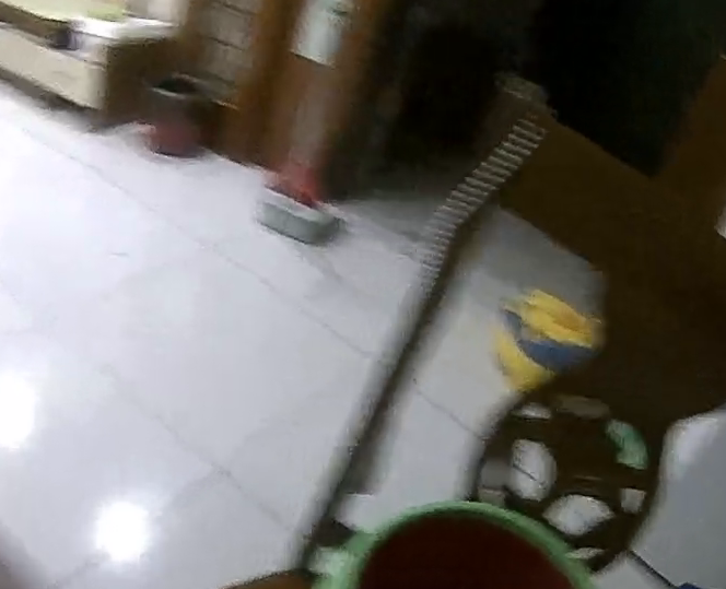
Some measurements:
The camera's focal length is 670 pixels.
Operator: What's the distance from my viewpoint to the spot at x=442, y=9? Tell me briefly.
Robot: The camera sees the spot at x=442, y=9 at a depth of 2.378 m.
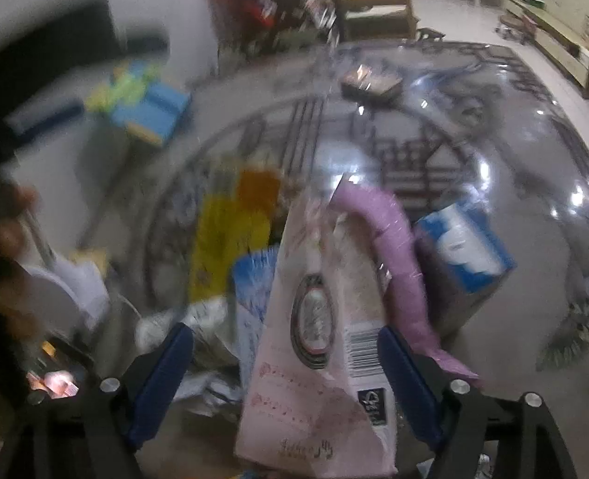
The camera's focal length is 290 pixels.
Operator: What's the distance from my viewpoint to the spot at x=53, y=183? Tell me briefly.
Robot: The camera sees the spot at x=53, y=183 at a depth of 0.407 m.
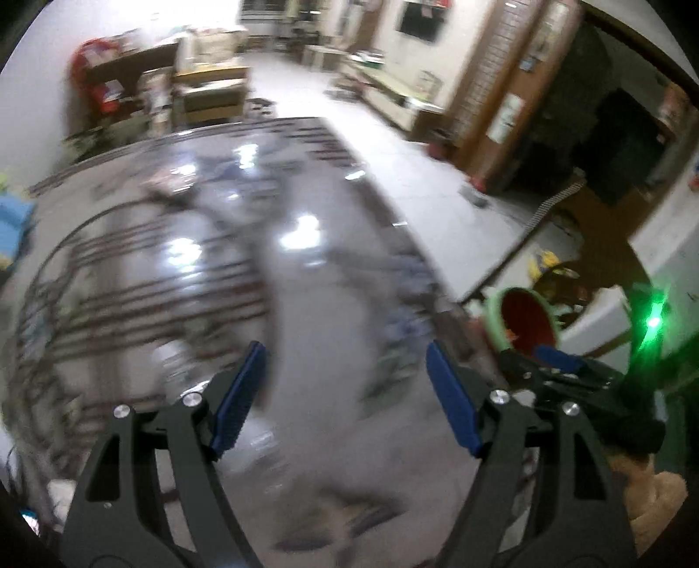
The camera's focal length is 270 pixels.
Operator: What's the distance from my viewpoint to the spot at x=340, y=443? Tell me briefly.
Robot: The camera sees the spot at x=340, y=443 at a depth of 0.225 m.
